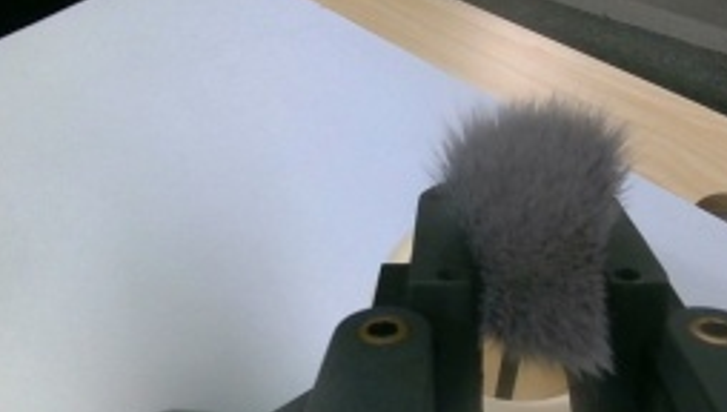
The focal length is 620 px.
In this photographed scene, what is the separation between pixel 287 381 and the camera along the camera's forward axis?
30.5 cm

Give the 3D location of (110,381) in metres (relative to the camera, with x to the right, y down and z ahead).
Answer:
(-0.121, 0.085, 0.324)

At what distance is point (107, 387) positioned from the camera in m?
0.32

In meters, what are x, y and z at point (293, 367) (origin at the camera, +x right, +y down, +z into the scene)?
(-0.032, 0.078, 0.310)

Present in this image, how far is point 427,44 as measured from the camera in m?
0.50

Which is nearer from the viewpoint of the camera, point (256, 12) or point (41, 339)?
point (41, 339)

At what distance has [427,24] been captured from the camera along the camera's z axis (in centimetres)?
52.1

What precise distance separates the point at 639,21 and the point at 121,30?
1375mm

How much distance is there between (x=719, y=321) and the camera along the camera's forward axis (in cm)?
6.7

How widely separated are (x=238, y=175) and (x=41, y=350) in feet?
0.46

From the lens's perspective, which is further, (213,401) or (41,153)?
(41,153)

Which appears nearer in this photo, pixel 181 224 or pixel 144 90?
pixel 181 224

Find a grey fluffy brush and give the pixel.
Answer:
(533, 233)

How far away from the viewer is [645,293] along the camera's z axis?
0.07 m

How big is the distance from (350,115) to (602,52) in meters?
1.23

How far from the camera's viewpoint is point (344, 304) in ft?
1.07

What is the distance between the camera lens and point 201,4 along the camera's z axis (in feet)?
1.81
